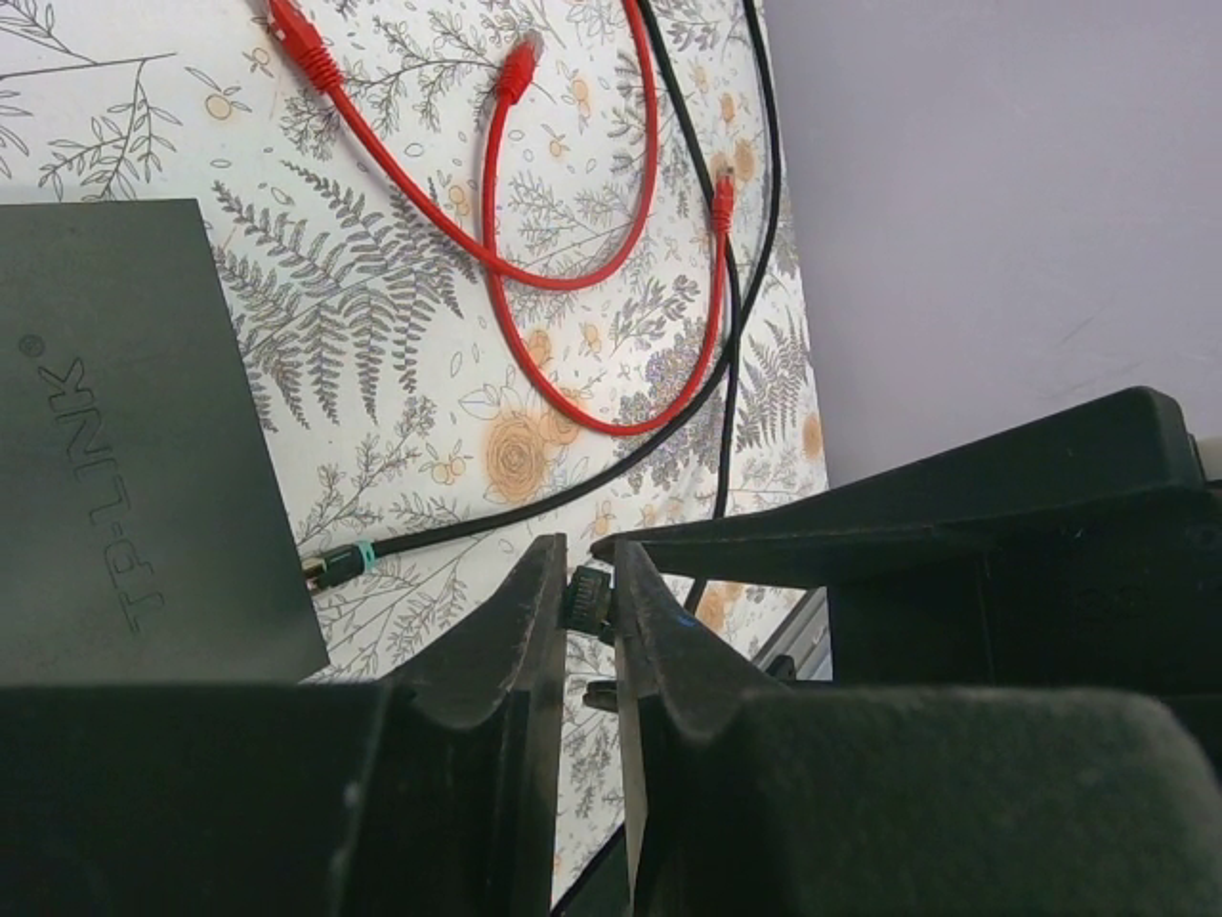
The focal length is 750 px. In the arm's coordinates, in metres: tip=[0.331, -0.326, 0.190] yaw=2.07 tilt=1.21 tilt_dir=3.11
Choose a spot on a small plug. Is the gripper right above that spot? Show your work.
Small plug: pixel (333, 568)
Going straight down, the gripper lands at: (229, 537)
Gap right in the picture ≈ 0.045 m
Gap up in the picture ≈ -0.012 m
Picture right, in the arm's axes = (cos(yaw), sin(yaw)) = (cos(2.07), sin(2.07)) = (-0.479, 0.878)
Picture up, in the arm's axes = (-sin(yaw), cos(yaw)) = (-0.878, -0.479)
Move = gap right * picture right + gap up * picture up = 0.045 * (-0.479, 0.878) + (-0.012) * (-0.878, -0.479) = (-0.011, 0.045) m
Goal = tip + move = (0.331, -0.326) + (-0.011, 0.045) = (0.320, -0.281) m
Distance to move = sqrt((-0.011)^2 + 0.045^2) = 0.046 m
Lined up (within 0.02 m)? 0.046 >= 0.02, so no
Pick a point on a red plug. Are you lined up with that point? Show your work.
Red plug: pixel (302, 33)
Going straight down, the gripper lands at: (229, 537)
Gap right in the picture ≈ 0.022 m
Gap up in the picture ≈ 0.180 m
Picture right, in the arm's axes = (cos(yaw), sin(yaw)) = (cos(2.07), sin(2.07)) = (-0.479, 0.878)
Picture up, in the arm's axes = (-sin(yaw), cos(yaw)) = (-0.878, -0.479)
Move = gap right * picture right + gap up * picture up = 0.022 * (-0.479, 0.878) + 0.180 * (-0.878, -0.479) = (-0.169, -0.067) m
Goal = tip + move = (0.331, -0.326) + (-0.169, -0.067) = (0.162, -0.393) m
Distance to move = sqrt((-0.169)^2 + (-0.067)^2) = 0.182 m
Lined up (within 0.02 m)? 0.182 >= 0.02, so no
